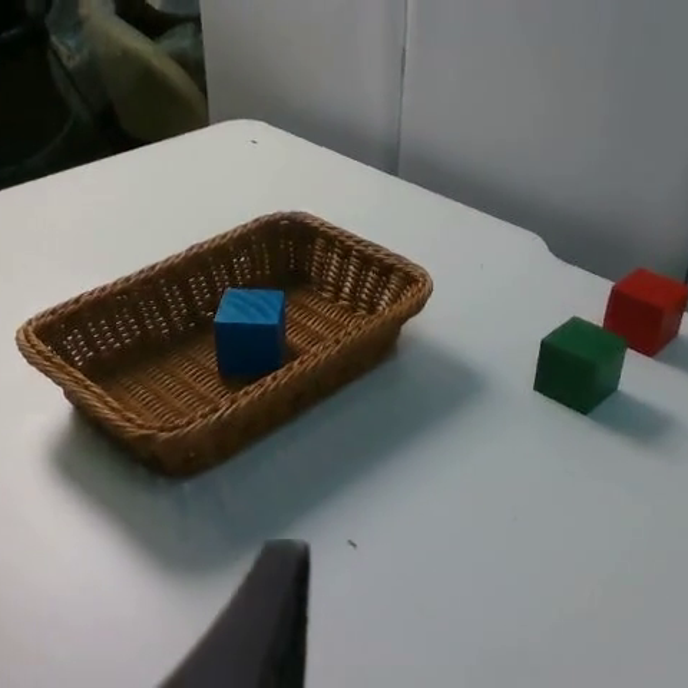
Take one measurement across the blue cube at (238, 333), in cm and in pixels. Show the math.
Actual size ~ 5.4 cm
Edges: (214, 333), (284, 333)
Apparent size = 284 - 214 = 70 px
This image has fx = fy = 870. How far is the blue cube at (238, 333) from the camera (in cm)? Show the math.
Distance from the camera = focal length * actual size / apparent size = 870 * 5.4 / 70 = 67.1 cm
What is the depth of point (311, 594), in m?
0.540
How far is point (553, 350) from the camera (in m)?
0.679
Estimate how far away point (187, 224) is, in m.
0.943
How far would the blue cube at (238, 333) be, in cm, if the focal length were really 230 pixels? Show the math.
Distance from the camera = focal length * actual size / apparent size = 230 * 5.4 / 70 = 17.7 cm
